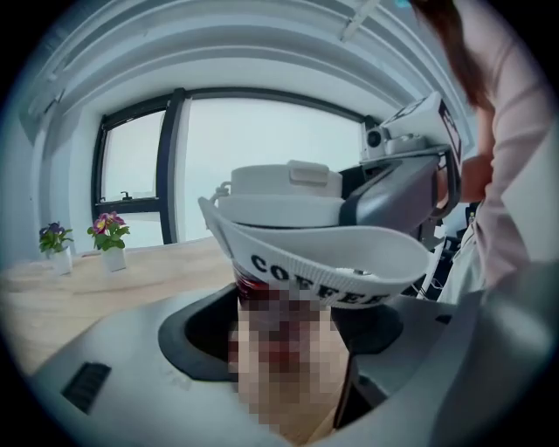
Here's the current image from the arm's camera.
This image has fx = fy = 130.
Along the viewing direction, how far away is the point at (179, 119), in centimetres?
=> The camera is 68.3 cm from the point at (179, 119).
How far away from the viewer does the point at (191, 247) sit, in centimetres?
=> Its depth is about 41.8 cm.
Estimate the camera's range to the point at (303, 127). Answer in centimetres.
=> I'd estimate 92.1 cm.
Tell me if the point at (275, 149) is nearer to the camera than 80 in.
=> yes
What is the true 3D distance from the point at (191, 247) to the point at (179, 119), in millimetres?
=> I get 1001 mm.
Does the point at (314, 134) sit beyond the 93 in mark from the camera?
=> no
